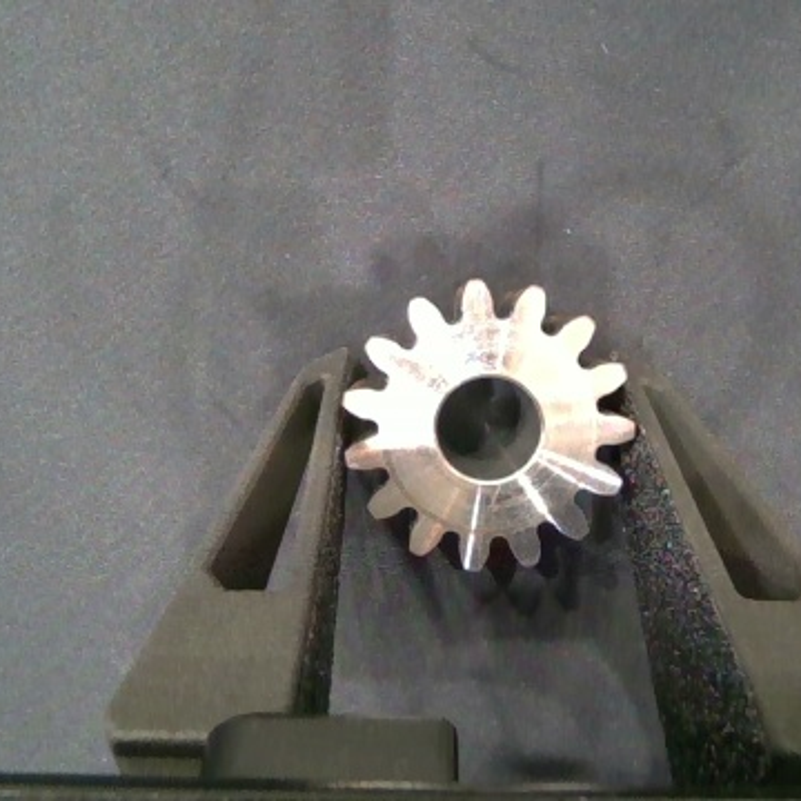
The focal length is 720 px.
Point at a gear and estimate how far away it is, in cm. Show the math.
Location: (492, 423)
Opposite edges: (420, 298), (541, 521)
Apparent size = √((541 - 420)² + (521 - 298)²) = 254 px
Physical size ≈ 3.8 cm
Distance = focal length · physical size / apparent size = 720 · 3.8 / 254 = 10.8 cm
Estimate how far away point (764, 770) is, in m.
0.07
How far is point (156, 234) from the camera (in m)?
0.12
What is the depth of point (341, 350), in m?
0.12
